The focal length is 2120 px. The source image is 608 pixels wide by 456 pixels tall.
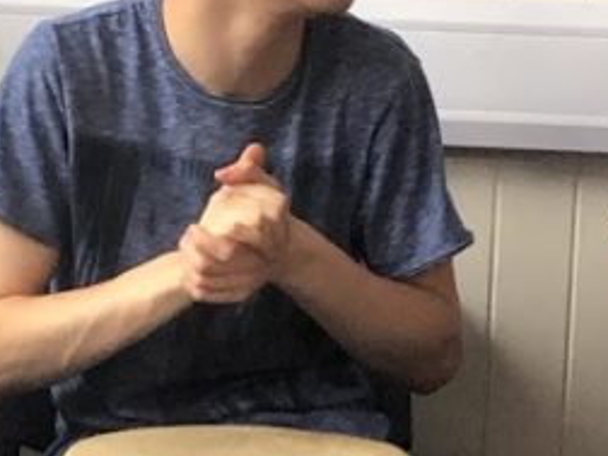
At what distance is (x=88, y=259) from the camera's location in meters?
2.38

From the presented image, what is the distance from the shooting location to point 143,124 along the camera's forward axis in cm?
234

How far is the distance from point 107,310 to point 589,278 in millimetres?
865

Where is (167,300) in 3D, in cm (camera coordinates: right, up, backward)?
(-14, -7, -218)

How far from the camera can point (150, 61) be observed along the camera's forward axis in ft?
7.76

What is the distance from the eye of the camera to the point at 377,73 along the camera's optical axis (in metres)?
2.40

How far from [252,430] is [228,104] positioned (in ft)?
1.27

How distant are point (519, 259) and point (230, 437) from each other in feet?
2.72

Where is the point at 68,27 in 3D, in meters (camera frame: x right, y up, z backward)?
(-0.26, 0.22, -2.38)

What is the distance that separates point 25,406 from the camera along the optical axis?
7.99ft

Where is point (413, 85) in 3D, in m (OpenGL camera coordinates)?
(0.12, 0.16, -2.42)

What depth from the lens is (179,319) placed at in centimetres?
236

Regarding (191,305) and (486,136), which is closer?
(191,305)

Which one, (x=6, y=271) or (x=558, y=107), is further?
(x=558, y=107)

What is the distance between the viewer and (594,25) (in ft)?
9.01

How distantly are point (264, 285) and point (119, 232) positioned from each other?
0.18 m

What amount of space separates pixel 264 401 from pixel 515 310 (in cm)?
60

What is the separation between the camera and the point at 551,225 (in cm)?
284

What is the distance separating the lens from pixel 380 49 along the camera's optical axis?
243cm

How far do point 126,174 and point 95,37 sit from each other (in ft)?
0.53

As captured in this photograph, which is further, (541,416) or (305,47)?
(541,416)
